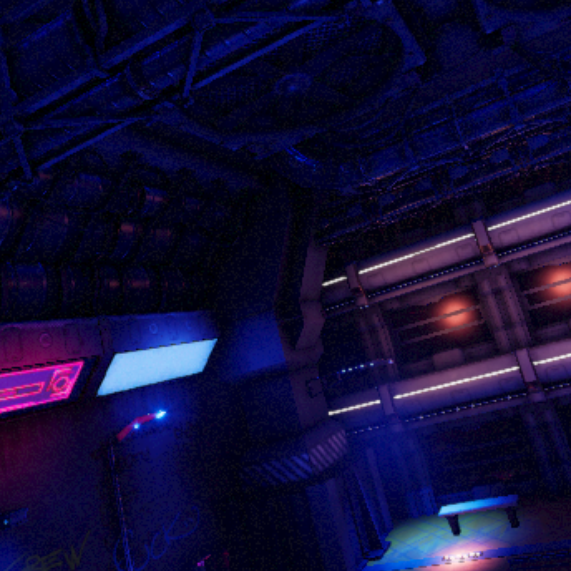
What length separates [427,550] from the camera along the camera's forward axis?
54.7 ft

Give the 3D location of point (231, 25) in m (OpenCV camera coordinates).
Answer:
(-0.51, -2.55, 5.01)

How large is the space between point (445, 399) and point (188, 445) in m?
8.64

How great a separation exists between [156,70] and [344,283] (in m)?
15.4

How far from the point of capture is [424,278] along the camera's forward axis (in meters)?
19.3

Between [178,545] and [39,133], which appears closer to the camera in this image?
[39,133]

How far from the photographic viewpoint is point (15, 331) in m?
12.6

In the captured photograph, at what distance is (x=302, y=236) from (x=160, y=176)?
18.0 feet

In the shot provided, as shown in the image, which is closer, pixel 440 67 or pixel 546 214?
pixel 440 67

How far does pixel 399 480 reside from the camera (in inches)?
810

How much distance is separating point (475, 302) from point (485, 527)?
23.7ft

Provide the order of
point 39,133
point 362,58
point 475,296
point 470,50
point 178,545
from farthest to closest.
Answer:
point 475,296 → point 178,545 → point 470,50 → point 362,58 → point 39,133

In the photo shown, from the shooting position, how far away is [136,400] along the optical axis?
16519mm

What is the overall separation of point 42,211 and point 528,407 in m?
15.9

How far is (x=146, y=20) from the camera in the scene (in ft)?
17.3

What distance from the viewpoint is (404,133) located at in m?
12.0

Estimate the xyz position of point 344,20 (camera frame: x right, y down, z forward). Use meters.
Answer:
(0.58, -2.61, 4.90)

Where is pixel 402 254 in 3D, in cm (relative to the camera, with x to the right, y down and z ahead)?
(439, -122, 1925)

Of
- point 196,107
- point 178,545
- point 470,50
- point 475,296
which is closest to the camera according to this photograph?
point 196,107

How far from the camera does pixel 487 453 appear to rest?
19.1 m

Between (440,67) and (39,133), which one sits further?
(440,67)

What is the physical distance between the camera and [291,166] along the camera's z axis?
13707 millimetres

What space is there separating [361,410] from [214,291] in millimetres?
6917
